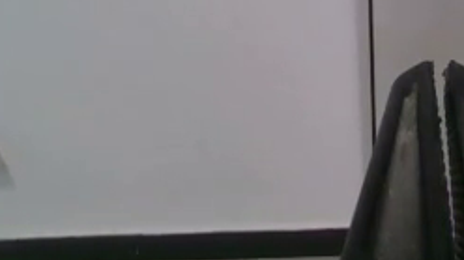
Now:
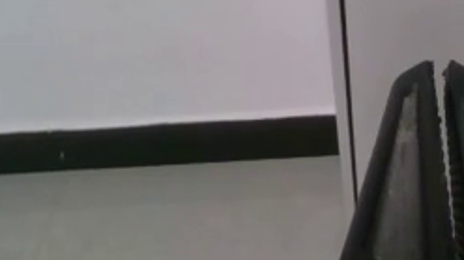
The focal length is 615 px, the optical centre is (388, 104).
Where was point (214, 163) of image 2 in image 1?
[262, 259]
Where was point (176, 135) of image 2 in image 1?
[233, 239]
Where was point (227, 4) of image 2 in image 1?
[282, 152]
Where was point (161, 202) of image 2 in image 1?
out of view
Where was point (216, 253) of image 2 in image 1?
out of view
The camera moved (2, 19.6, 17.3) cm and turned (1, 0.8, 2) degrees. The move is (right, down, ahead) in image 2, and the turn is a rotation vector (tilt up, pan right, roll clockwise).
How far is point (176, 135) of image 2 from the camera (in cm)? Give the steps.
In image 1: (233, 239)
Lens distortion: small
Corrected for the turn = (233, 239) rotated by (-1, -0.8, -2) degrees = (228, 256)
Parallax in y = 256 − 135 = 121 px
Pixels from centre = 256 − 104 = 152 px
Depth = (focal length × move down − pixels from centre × move ahead) ÷ parallax = (615 × 19.6 − 152 × 17.3) ÷ 121 = (12054 − 2629.6) ÷ 121 = 9424.4 ÷ 121 = 77.9 cm
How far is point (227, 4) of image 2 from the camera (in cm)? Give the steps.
In image 1: (282, 152)
Lens distortion: small
Corrected for the turn = (282, 152) rotated by (-1, -0.8, -2) degrees = (275, 167)
Parallax in y = 167 − 4 = 163 px
Pixels from centre = 167 − 104 = 63 px
Depth = (focal length × move down − pixels from centre × move ahead) ÷ parallax = (615 × 19.6 − 63 × 17.3) ÷ 163 = (12054 − 1089.9) ÷ 163 = 10964.1 ÷ 163 = 67.3 cm
